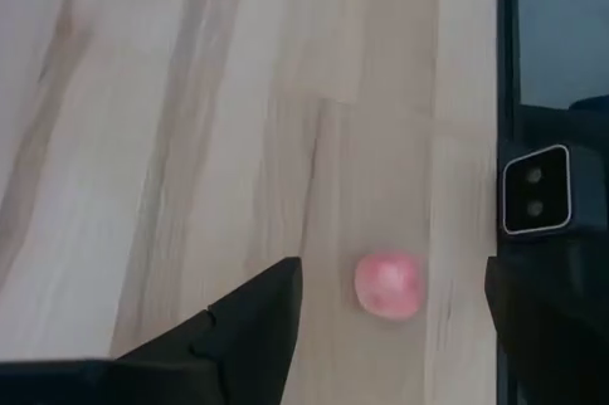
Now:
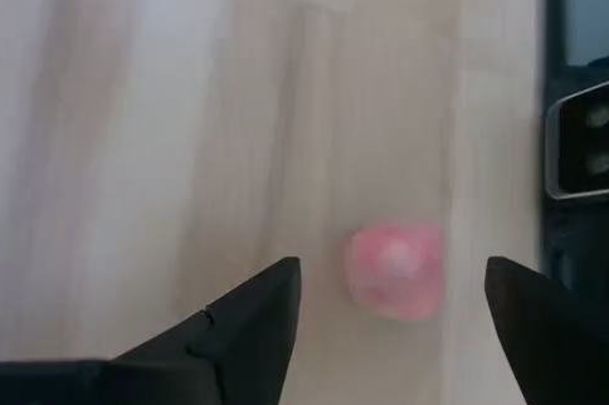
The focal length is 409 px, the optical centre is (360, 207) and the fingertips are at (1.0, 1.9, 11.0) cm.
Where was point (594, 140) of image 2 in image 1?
[532, 192]
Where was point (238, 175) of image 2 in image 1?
[282, 215]
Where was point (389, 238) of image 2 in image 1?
[385, 261]
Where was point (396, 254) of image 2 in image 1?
[390, 272]
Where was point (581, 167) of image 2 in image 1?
[524, 212]
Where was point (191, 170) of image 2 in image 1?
[251, 212]
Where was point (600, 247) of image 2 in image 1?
[539, 270]
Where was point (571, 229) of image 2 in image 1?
[521, 256]
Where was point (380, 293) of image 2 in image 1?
[379, 299]
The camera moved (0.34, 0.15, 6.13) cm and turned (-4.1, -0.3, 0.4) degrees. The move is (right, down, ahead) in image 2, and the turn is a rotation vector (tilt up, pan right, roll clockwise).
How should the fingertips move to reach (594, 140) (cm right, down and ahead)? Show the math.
In image 1: (532, 192)
Lens distortion: small
Without the rotation = (532, 192) rotated by (4.1, 0.3, -0.4) degrees = (535, 161)
Parallax in x = 535 - 594 = -59 px
Pixels from centre = 535 - 360 = 175 px
Depth = (focal length · move right - pixels from centre · move ahead) / parallax = (409 · 0.34 - 175 · 6.13) / (-59) = (139.06 - 1072.75) / (-59) = -933.69 / (-59) = 15.8 cm
Right of the camera = (x - centre x) · depth / focal length = (594 - 360) · 15.8 / 409 = 9.0 cm
Down from the camera = (y - centre y) · depth / focal length = (140 - 207) · 15.8 / 409 = -2.6 cm
Offset = (right, down, depth) - fingertips = (9.0, -2.6, 15.8) - (1.0, 1.9, 11.0) = (8.0, -4.5, 4.8) cm
Between the fingers? no
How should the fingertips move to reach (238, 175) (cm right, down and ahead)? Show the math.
In image 1: (282, 215)
Lens distortion: small
Without the rotation = (282, 215) rotated by (4.1, 0.3, -0.4) degrees = (284, 186)
Parallax in x = 284 - 238 = 46 px
Pixels from centre = 284 - 360 = -76 px
Depth = (focal length · move right - pixels from centre · move ahead) / parallax = (409 · 0.34 - (-76) · 6.13) / 46 = (139.06 - (-465.88)) / 46 = 604.94 / 46 = 13.2 cm
Right of the camera = (x - centre x) · depth / focal length = (238 - 360) · 13.2 / 409 = -3.9 cm
Down from the camera = (y - centre y) · depth / focal length = (175 - 207) · 13.2 / 409 = -1.0 cm
Offset = (right, down, depth) - fingertips = (-3.9, -1.0, 13.2) - (1.0, 1.9, 11.0) = (-4.9, -2.9, 2.2) cm
Between the fingers? no
